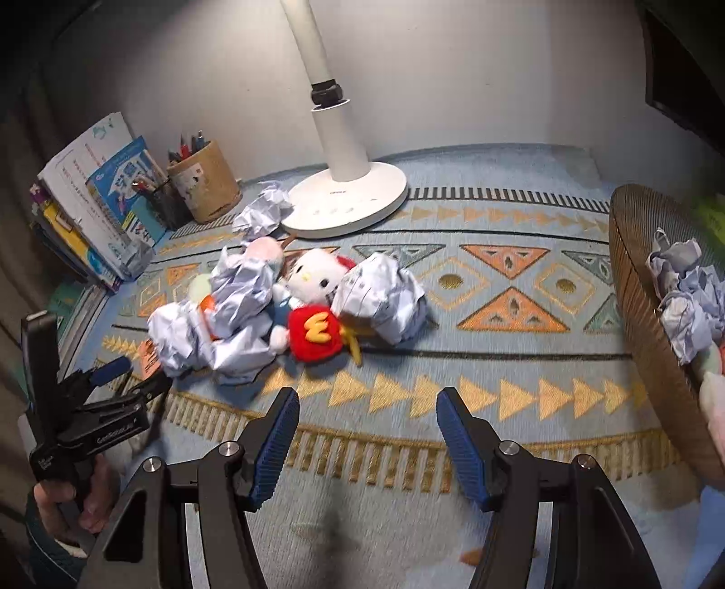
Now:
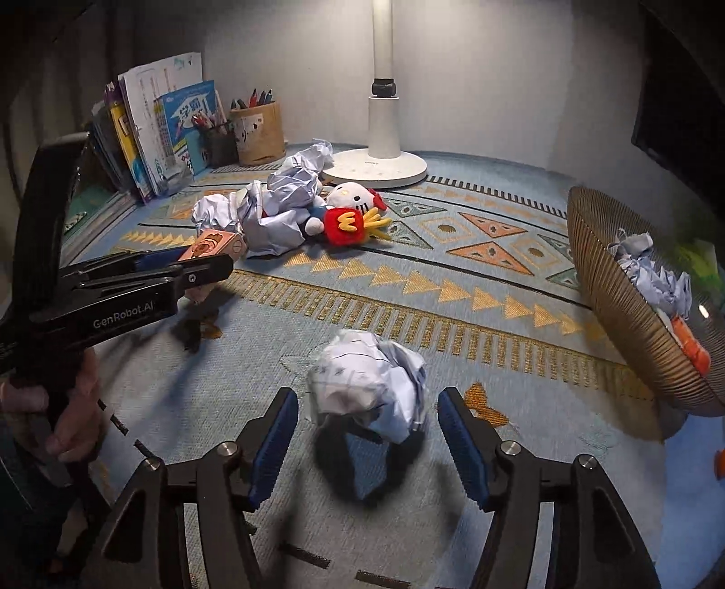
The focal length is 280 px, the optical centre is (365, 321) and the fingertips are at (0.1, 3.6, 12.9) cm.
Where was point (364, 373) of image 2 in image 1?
out of view
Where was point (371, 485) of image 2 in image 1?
out of view
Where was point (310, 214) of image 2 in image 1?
[272, 321]
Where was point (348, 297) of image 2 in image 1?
[346, 438]
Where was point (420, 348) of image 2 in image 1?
[440, 495]
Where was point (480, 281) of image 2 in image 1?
[506, 367]
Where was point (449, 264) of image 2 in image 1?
[463, 350]
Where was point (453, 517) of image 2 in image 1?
out of view
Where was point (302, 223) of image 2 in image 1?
[266, 335]
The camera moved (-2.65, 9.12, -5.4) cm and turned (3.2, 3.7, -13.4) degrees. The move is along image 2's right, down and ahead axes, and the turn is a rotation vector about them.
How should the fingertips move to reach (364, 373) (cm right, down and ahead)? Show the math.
In image 1: out of view, so can't triangulate
Depth by eye ≈ 11.0 cm
Right of the camera = (x - centre x) · depth / focal length = (364 - 365) · 11.0 / 280 = 0.0 cm
Down from the camera = (y - centre y) · depth / focal length = (373 - 321) · 11.0 / 280 = 2.0 cm
Offset = (right, down, depth) - fingertips = (0.0, 2.0, 11.0) - (0.1, 3.6, 12.9) = (-0.1, -1.6, -1.9) cm
Between the fingers? no
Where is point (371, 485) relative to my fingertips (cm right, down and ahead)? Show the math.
In image 1: out of view, so can't triangulate
Depth by eye ≈ 12.4 cm
Right of the camera ≈ 0.3 cm
Down from the camera ≈ 8.3 cm
Offset = (right, down, depth) - fingertips = (0.3, 8.3, 12.4) - (0.1, 3.6, 12.9) = (0.2, 4.7, -0.5) cm
Between the fingers? no
